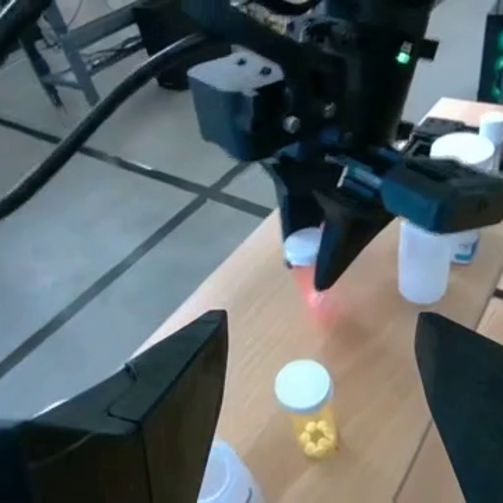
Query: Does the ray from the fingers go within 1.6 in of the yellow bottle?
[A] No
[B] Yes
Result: [A] No
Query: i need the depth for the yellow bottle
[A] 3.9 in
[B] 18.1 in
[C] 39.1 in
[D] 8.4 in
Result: [D] 8.4 in
